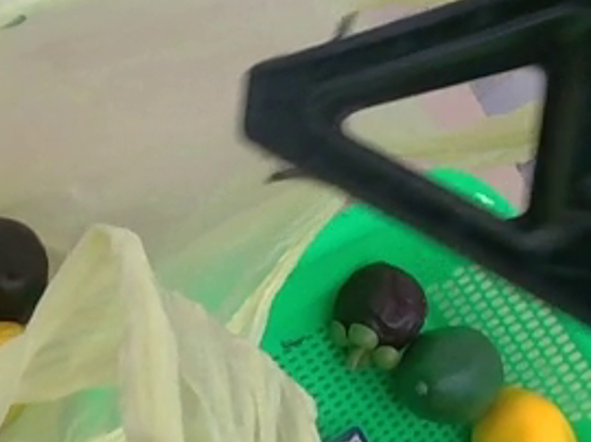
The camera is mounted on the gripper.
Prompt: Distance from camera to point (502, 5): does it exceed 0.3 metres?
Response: No.

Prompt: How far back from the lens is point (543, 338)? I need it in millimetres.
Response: 610 millimetres.

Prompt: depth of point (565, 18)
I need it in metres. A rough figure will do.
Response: 0.14 metres.

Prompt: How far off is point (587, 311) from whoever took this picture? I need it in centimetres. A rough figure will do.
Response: 14 centimetres.

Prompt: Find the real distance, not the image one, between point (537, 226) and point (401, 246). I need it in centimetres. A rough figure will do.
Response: 45 centimetres.

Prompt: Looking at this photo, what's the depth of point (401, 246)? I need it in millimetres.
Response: 593 millimetres.

